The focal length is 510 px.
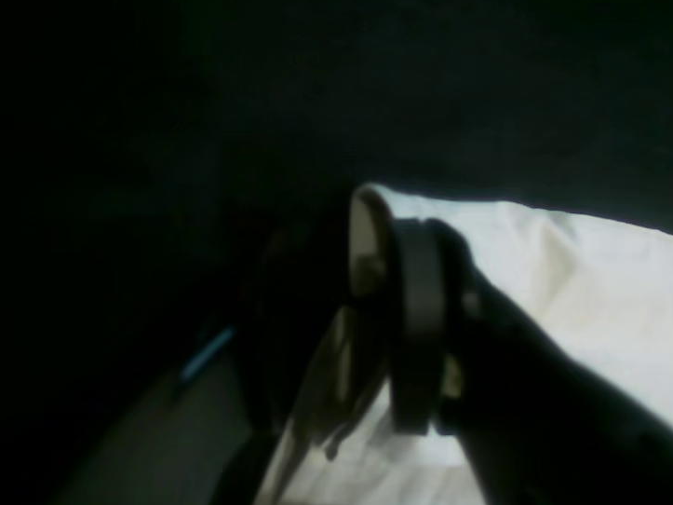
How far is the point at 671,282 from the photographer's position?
0.635 ft

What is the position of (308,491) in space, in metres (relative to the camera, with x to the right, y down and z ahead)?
(-0.009, 0.075, 0.157)

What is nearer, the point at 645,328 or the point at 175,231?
the point at 175,231

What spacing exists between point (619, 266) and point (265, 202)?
13.3cm

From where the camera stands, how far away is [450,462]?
177 millimetres

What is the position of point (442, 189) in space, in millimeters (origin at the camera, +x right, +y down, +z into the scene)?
(35, -21, 169)

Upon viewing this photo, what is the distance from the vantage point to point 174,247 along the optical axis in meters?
0.153

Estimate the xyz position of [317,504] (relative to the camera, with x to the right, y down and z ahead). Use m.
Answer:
(-0.006, 0.084, 0.165)

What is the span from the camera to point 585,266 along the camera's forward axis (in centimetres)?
18.2

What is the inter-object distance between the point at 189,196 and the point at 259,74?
0.137 feet

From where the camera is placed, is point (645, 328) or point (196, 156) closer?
point (196, 156)

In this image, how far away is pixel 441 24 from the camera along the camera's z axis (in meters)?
0.163

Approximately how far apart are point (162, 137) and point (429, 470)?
0.143 meters

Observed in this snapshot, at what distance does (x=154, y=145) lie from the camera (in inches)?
5.90

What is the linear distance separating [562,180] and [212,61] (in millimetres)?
123

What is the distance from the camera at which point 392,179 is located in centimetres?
16.5

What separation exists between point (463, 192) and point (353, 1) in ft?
0.225

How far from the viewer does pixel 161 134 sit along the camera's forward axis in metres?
0.150

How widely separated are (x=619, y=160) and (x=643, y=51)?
0.127 feet

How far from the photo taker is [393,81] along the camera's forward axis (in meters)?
0.162
